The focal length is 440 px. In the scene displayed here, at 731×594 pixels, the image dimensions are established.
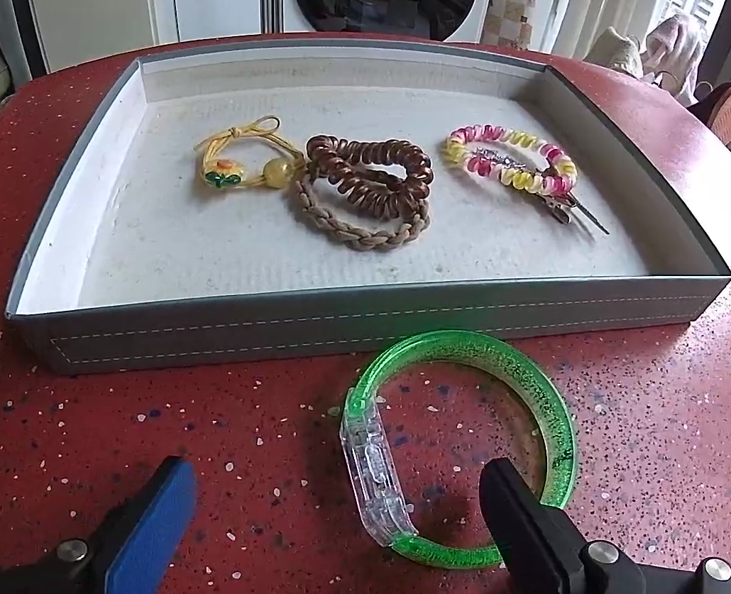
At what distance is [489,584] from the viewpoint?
4.10 inches

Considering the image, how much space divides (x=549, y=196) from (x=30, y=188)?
28.4 centimetres

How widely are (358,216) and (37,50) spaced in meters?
0.967

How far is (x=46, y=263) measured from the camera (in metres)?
0.127

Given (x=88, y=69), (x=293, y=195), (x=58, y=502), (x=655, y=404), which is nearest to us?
(x=58, y=502)

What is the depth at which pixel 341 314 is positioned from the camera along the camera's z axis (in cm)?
12.6

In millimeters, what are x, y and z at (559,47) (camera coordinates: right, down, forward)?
(582, -754, 1061)

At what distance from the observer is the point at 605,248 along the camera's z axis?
197 mm

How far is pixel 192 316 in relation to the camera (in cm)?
11.5

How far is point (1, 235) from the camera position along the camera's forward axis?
6.77 inches

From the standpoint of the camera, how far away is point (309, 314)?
123 mm

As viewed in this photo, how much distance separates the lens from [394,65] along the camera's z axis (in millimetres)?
268

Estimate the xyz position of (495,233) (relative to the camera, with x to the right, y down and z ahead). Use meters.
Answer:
(0.059, -0.029, 0.190)

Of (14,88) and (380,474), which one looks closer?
(380,474)

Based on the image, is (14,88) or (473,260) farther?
(14,88)

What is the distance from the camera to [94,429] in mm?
119

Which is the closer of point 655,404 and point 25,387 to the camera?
point 25,387

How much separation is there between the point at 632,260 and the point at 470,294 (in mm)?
128

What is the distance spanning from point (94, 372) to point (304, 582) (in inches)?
3.89

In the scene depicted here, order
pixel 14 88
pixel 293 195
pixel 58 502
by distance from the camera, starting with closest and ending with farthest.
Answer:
pixel 58 502, pixel 293 195, pixel 14 88

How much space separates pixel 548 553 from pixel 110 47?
3.361ft

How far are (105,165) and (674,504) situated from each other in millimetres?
294

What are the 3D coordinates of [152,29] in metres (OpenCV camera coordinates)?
(-0.418, -0.566, 0.699)
